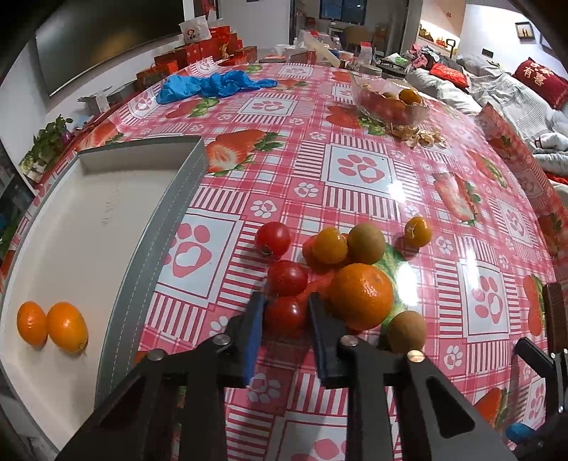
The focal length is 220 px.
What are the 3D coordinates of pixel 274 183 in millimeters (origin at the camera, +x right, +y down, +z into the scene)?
(-10, -51, 185)

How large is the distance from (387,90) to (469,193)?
223 millimetres

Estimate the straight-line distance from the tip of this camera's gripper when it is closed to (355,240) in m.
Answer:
0.057

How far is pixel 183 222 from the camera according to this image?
0.160 m

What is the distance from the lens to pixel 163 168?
0.191m

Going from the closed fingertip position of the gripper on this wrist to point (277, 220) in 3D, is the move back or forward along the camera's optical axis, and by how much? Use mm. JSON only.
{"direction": "forward", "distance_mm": 33}

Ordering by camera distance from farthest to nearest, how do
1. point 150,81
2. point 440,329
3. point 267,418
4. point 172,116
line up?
1. point 150,81
2. point 172,116
3. point 440,329
4. point 267,418

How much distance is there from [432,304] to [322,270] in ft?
0.284

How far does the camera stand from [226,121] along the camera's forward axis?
0.818 ft

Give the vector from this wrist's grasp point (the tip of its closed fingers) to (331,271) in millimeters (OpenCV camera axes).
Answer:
(30, -16, 11)

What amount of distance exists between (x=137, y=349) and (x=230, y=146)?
21.0cm

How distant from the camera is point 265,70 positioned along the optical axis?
0.407 meters

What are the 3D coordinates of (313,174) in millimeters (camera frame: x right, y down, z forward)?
(25, -62, 192)

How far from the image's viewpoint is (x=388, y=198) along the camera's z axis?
7.10 inches

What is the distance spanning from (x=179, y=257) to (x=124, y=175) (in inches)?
5.67

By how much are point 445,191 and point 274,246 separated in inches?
7.96

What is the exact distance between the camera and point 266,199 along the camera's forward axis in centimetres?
17.4

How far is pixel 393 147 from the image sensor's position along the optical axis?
229 mm

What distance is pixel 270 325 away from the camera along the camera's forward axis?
0.110 m

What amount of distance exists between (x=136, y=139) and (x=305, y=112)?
25.2 cm

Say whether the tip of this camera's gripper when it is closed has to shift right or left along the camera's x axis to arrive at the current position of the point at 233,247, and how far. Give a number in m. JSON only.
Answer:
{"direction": "left", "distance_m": 0.037}

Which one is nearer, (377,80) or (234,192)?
(234,192)

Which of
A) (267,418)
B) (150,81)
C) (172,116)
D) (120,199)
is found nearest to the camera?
(267,418)

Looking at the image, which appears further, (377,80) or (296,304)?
(377,80)

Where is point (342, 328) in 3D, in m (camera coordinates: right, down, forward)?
(0.024, 0.038, 0.088)

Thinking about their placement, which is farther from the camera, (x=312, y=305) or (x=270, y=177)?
(x=270, y=177)

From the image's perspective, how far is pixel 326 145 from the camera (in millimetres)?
221
